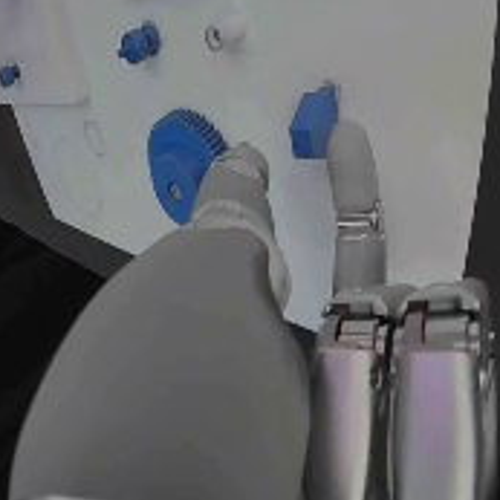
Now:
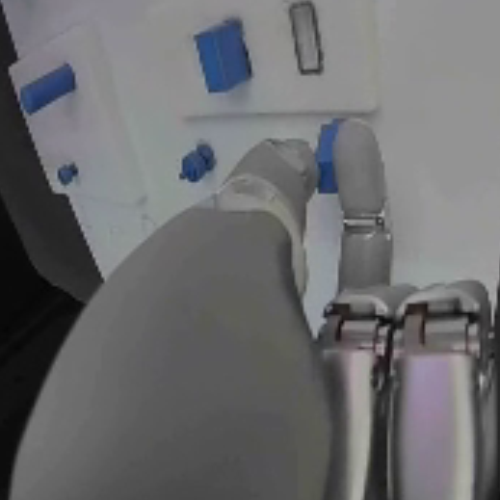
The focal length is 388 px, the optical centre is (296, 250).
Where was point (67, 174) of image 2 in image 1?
[9, 77]
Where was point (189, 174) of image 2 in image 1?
[129, 54]
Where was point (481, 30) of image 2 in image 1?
out of view
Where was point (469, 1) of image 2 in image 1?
out of view
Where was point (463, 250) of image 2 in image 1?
[439, 134]
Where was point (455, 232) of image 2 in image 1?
[429, 112]
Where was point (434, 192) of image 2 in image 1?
[406, 60]
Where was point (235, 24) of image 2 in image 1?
out of view
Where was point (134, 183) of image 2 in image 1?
[74, 77]
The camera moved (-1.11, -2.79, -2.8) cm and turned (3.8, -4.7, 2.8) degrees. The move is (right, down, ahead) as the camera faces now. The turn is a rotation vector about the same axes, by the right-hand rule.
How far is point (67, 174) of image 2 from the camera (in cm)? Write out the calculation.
Same point in image 1: (9, 77)
Lens distortion: too large to triangulate
Depth: about 26.9 cm
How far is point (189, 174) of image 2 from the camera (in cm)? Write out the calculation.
Same point in image 1: (129, 54)
Lens distortion: too large to triangulate
Depth: about 20.3 cm
